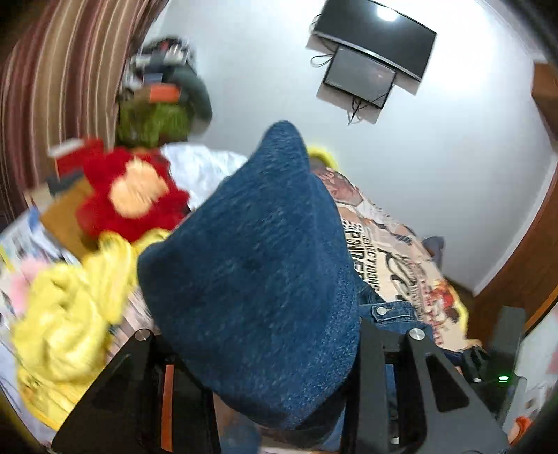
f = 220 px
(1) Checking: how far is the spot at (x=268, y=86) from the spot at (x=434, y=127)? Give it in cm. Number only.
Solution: 117.5
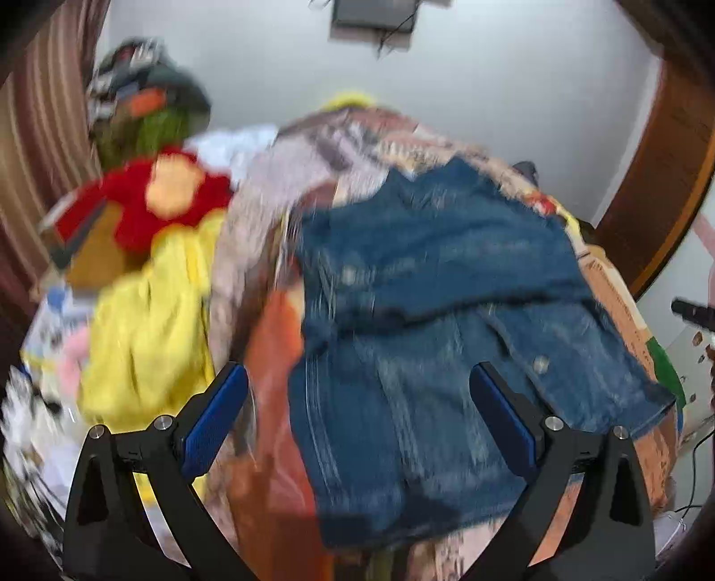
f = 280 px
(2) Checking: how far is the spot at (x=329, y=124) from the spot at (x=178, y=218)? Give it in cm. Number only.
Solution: 46.0
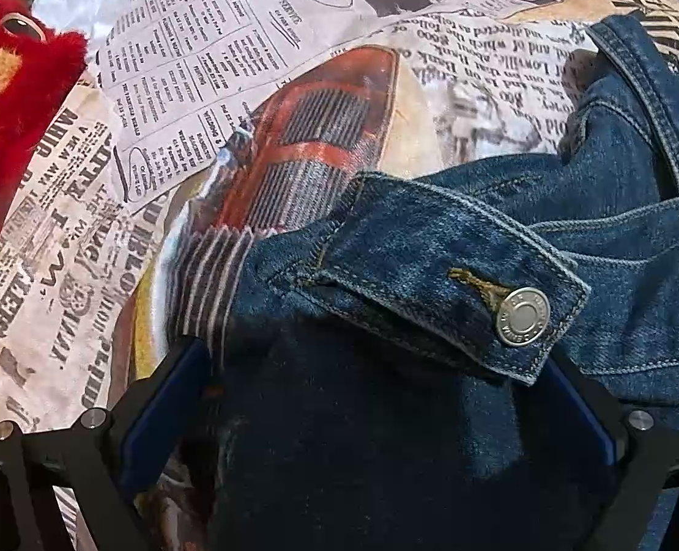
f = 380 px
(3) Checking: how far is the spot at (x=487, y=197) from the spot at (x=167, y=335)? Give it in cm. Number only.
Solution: 11.3
